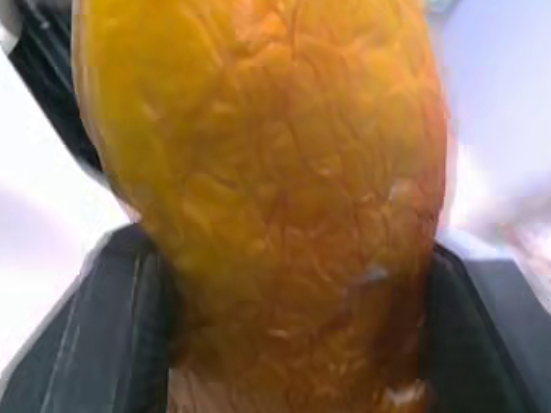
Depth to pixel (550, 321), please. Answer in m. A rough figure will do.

I'd say 0.07 meters.

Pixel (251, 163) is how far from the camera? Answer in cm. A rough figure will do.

Its depth is about 7 centimeters.

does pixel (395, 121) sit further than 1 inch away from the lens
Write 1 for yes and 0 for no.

1

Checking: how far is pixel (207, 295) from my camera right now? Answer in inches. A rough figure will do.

Maybe 3 inches.

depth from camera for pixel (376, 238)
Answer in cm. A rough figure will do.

8 centimeters, roughly.

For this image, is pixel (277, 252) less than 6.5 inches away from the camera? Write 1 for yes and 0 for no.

1

